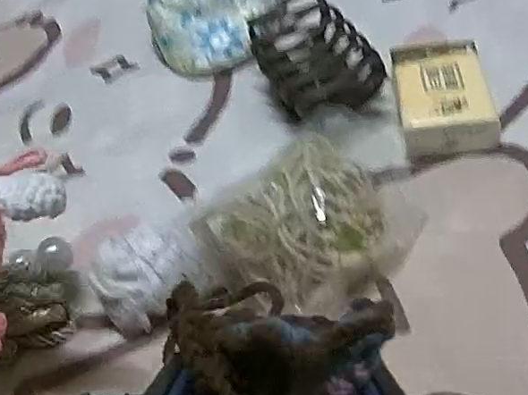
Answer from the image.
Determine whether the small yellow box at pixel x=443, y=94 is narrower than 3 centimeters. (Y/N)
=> N
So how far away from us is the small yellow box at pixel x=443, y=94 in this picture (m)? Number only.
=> 0.355
